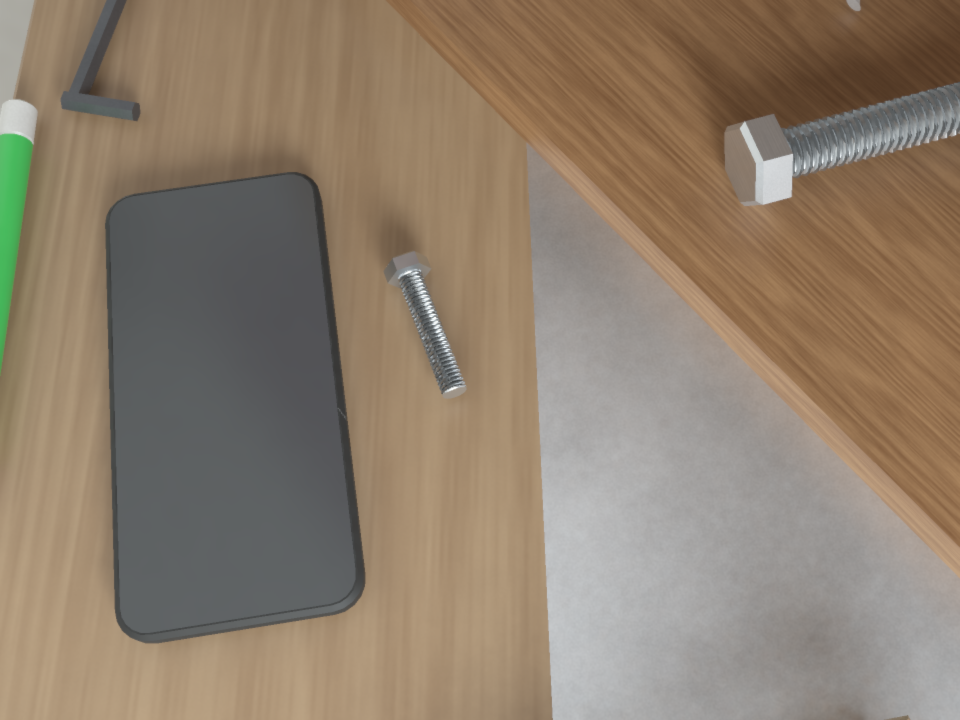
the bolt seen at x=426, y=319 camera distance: 319 millimeters
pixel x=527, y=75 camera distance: 348 millimeters
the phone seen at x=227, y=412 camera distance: 311 millimeters
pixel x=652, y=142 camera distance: 337 millimeters
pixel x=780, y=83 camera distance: 345 millimeters
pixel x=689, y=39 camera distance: 352 millimeters
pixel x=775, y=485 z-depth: 308 millimeters
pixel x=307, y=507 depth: 299 millimeters
